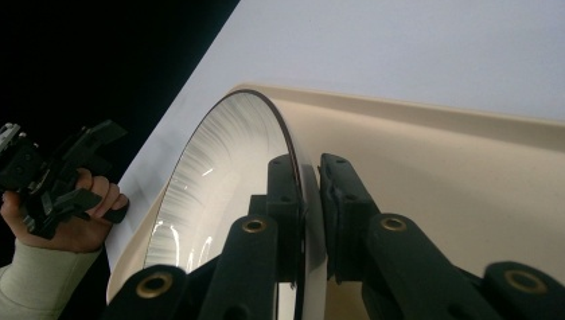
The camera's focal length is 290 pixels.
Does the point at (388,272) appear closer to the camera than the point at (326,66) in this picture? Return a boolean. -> True
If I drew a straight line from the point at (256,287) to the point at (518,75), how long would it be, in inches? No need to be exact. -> 7 in
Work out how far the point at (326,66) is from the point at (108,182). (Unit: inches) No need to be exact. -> 13 in
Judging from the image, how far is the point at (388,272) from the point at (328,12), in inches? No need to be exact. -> 12 in
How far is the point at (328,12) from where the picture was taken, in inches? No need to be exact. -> 12 in
